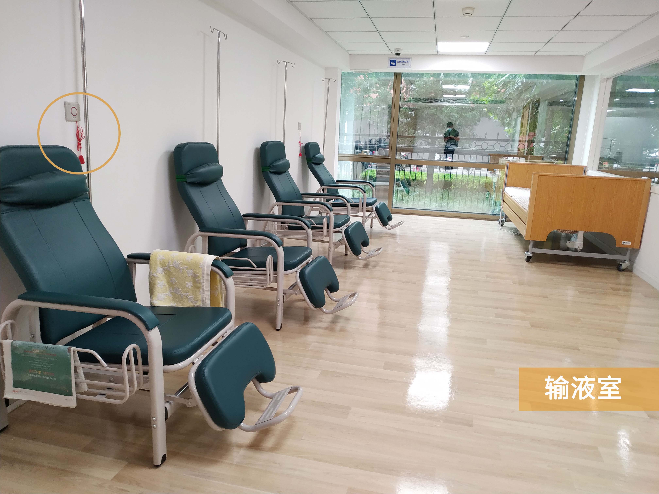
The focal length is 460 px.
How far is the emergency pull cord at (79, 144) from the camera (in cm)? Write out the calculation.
Edge pixels: (79, 125), (82, 164)
Real size ~ 18.2 cm
Size in the image = sqrt((82 - 79)**2 + (164 - 125)**2) = 39 px
Depth = focal length * real size / size in the image = 460 * 18.2 / 39 = 214.7 cm
